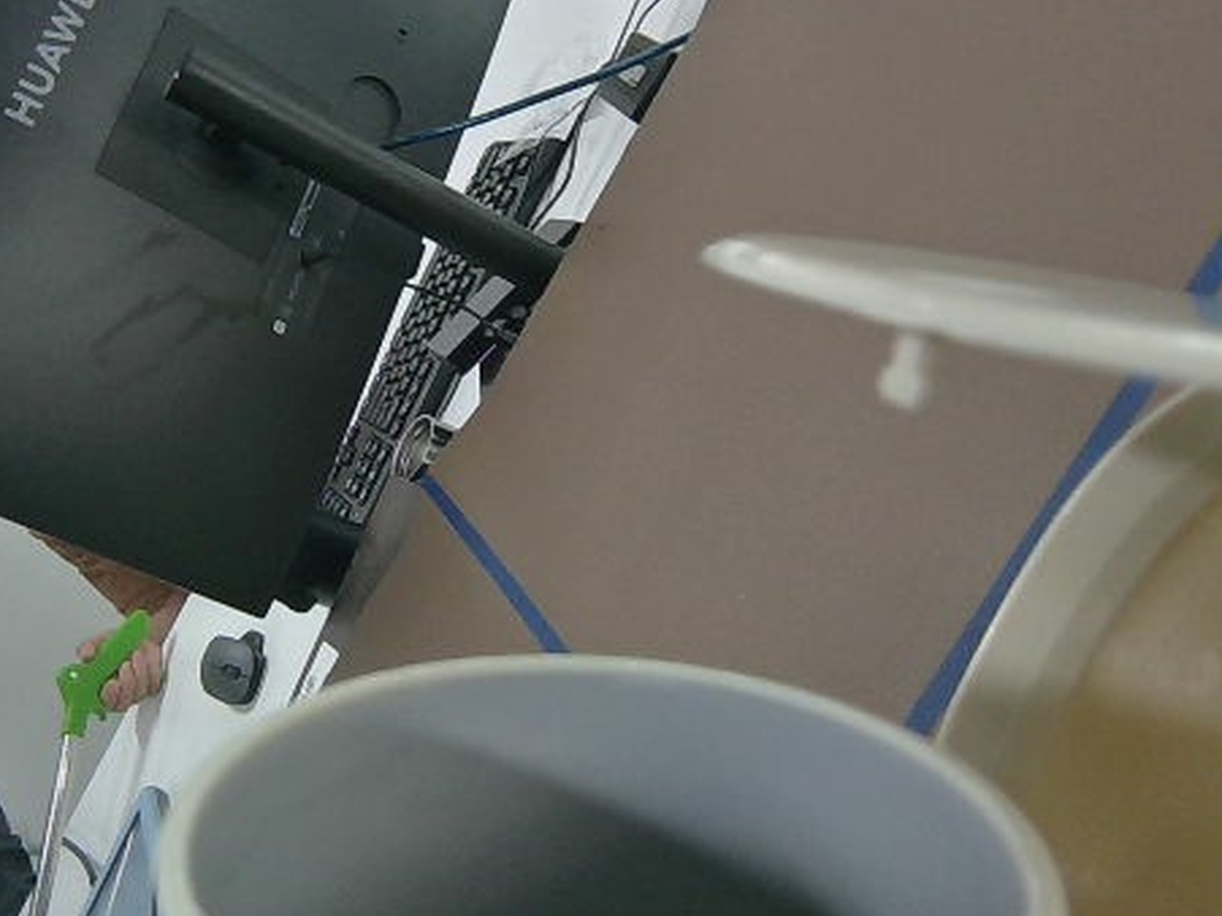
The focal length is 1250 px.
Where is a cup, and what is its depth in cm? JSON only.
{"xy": [521, 865], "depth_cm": 15.7}
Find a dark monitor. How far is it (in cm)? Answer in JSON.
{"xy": [98, 323], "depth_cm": 76.2}
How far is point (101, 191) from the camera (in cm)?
76.5
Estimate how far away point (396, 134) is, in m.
0.875
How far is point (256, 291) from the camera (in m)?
0.813
